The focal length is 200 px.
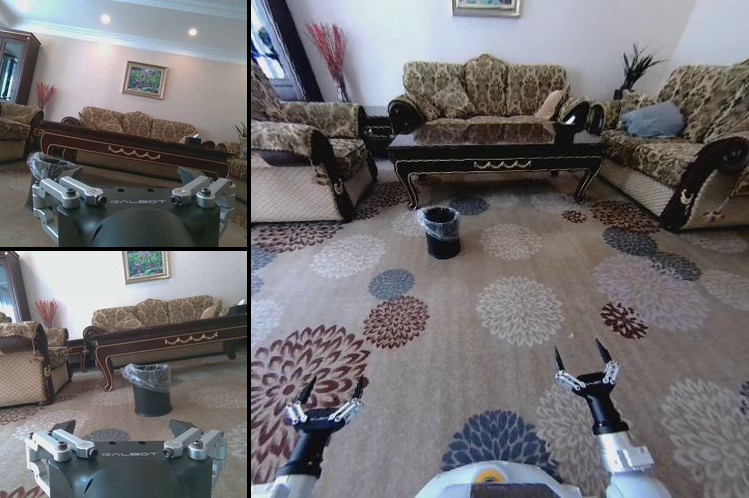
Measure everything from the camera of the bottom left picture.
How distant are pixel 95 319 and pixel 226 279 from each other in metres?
2.447

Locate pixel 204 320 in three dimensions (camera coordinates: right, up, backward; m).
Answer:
(0.667, 0.444, -1.714)

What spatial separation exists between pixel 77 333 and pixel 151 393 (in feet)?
9.683

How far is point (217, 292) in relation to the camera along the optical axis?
375.2 centimetres

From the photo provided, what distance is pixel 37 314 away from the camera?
3.661 m

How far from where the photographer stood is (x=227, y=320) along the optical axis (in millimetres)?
1758

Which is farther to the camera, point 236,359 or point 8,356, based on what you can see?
point 236,359

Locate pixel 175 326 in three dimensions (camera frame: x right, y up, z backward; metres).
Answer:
(0.426, 0.394, -1.690)

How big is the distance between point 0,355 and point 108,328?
1756mm

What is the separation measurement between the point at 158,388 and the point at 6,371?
1165mm

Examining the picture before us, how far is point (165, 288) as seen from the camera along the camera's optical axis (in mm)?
3705

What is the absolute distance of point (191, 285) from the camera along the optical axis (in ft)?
12.184

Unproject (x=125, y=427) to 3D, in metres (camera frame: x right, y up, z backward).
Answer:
(0.009, -0.279, -1.062)

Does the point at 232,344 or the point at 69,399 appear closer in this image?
the point at 69,399

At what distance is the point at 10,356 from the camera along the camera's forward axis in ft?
4.867

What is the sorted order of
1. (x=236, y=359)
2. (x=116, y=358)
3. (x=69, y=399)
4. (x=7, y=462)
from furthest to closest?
(x=116, y=358) > (x=236, y=359) > (x=69, y=399) > (x=7, y=462)

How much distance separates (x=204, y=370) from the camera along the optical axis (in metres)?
2.175

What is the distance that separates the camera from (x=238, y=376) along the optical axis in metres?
1.754

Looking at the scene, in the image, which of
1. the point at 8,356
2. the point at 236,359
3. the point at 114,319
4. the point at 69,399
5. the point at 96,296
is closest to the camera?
the point at 8,356

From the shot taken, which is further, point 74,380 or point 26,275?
point 26,275

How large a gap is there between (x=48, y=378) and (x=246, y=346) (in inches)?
128.94

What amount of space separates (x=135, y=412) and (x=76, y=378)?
62.80 inches

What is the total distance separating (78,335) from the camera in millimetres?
3750
